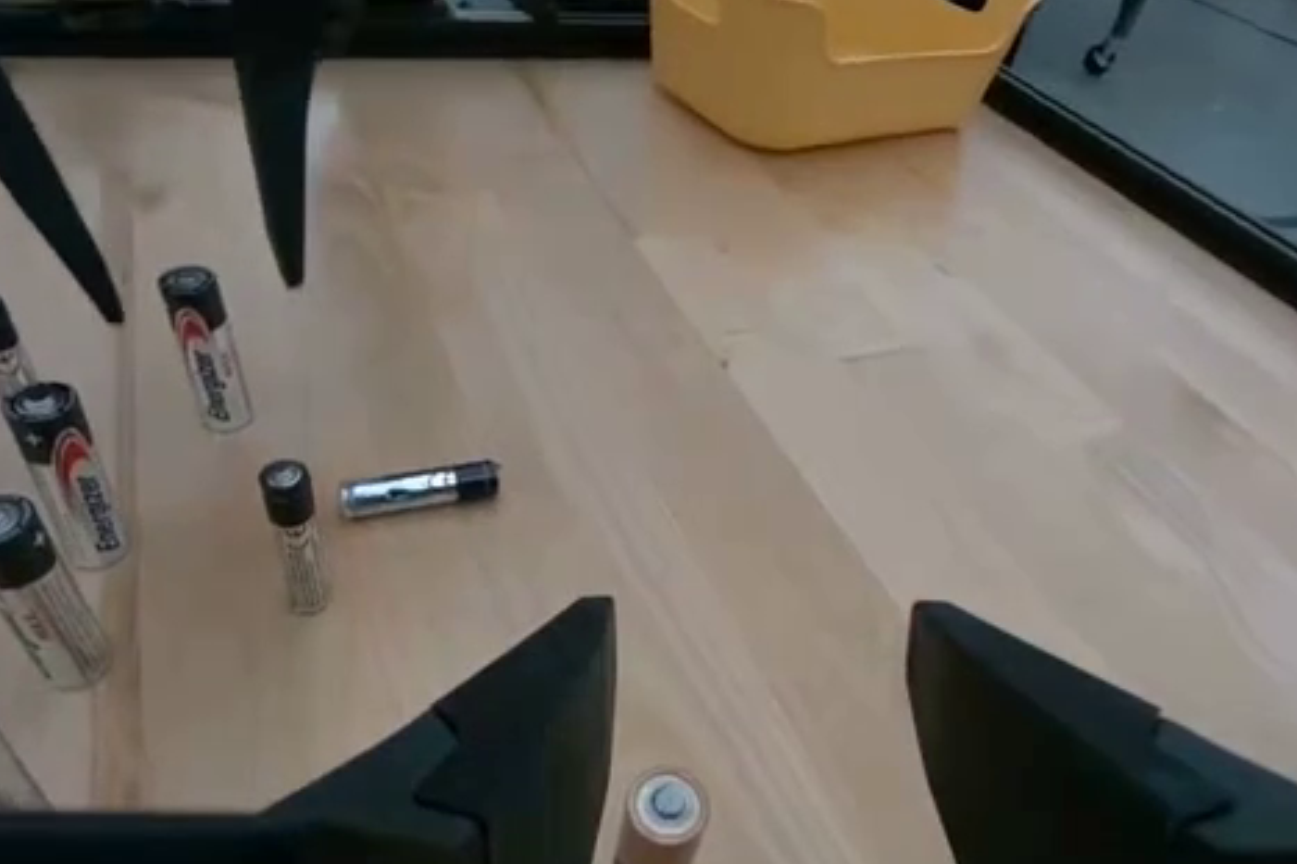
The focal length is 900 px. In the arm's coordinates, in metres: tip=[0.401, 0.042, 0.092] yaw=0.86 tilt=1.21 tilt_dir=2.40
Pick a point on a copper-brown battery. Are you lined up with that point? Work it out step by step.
Copper-brown battery: pixel (667, 801)
Where the gripper would land if it went straight down: (720, 843)
Gap right in the image ≈ -0.009 m
Gap up in the image ≈ 0.006 m
Image right, in the arm's axes = (cos(yaw), sin(yaw)) = (cos(0.86), sin(0.86)) = (0.652, 0.758)
Image up, in the arm's axes = (-sin(yaw), cos(yaw)) = (-0.758, 0.652)
Move = gap right · image right + gap up · image up = -0.009 · (0.652, 0.758) + 0.006 · (-0.758, 0.652) = (-0.010, -0.003) m
New position = tip + move = (0.401, 0.042) + (-0.010, -0.003) = (0.391, 0.039) m
Length of the move = √((-0.010)² + (-0.003)²) = 0.010 m
Lined up (within 0.02 m)? 0.010 < 0.02, so yes
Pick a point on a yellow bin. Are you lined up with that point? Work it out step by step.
Yellow bin: pixel (817, 54)
Where the gripper would land if it went straight down: (720, 843)
Gap right in the image ≈ 0.058 m
Gap up in the image ≈ 0.386 m
Image right, in the arm's axes = (cos(yaw), sin(yaw)) = (cos(0.86), sin(0.86)) = (0.652, 0.758)
Image up, in the arm's axes = (-sin(yaw), cos(yaw)) = (-0.758, 0.652)
Move = gap right · image right + gap up · image up = 0.058 · (0.652, 0.758) + 0.386 · (-0.758, 0.652) = (-0.255, 0.296) m
New position = tip + move = (0.401, 0.042) + (-0.255, 0.296) = (0.146, 0.338) m
Length of the move = √((-0.255)² + 0.296²) = 0.391 m
Lined up (within 0.02 m)? 0.391 ≥ 0.02, so no
